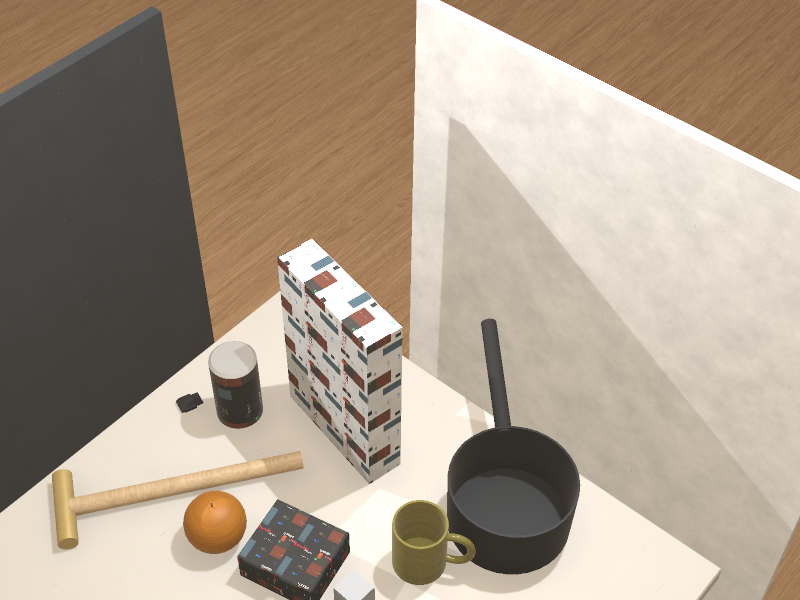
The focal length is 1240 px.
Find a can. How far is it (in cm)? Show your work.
Position in the image: (236, 384)
Opposite edges: (212, 388), (259, 381)
Apparent span = √((259 - 212)² + (388 - 381)²) = 48 px
Real span ≈ 6.4 cm
Depth = focal length × real span / apparent span = 1240 × 6.4 / 48 = 165.3 cm
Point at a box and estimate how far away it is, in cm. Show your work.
Position in the image: (294, 553)
Opposite edges: (253, 533), (335, 574)
Apparent span = √((335 - 253)² + (574 - 533)²) = 92 px
Real span ≈ 11.7 cm
Depth = focal length × real span / apparent span = 1240 × 11.7 / 92 = 157.7 cm
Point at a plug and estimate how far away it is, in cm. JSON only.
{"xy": [189, 402], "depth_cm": 177.7}
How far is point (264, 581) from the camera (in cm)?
157.5
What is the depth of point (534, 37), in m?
3.86
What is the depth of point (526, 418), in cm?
230.6
